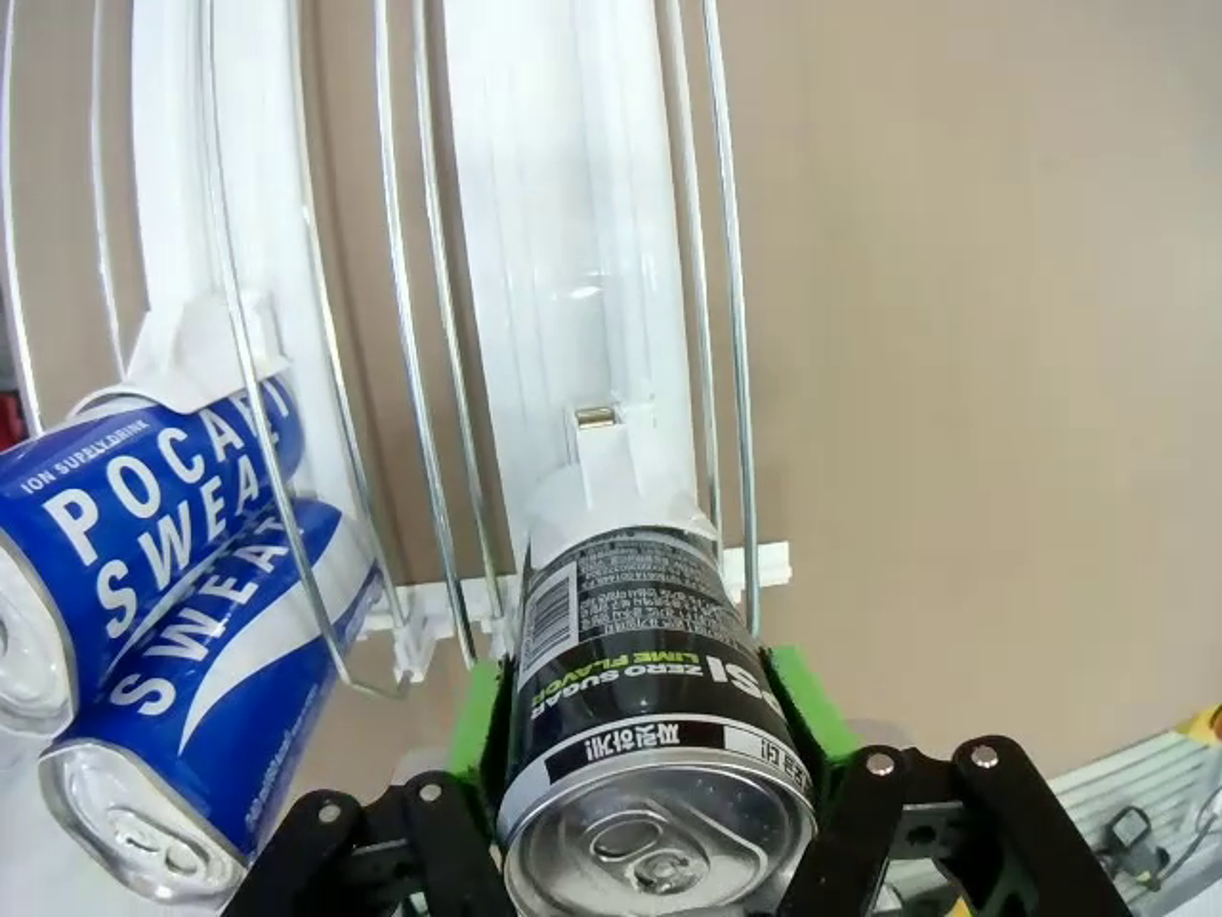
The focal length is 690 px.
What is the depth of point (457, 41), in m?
0.177
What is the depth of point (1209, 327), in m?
0.231
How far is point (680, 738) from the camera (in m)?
0.098
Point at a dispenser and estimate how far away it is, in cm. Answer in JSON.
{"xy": [575, 287], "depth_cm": 20.7}
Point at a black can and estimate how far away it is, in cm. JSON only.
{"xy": [640, 633], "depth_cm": 12.2}
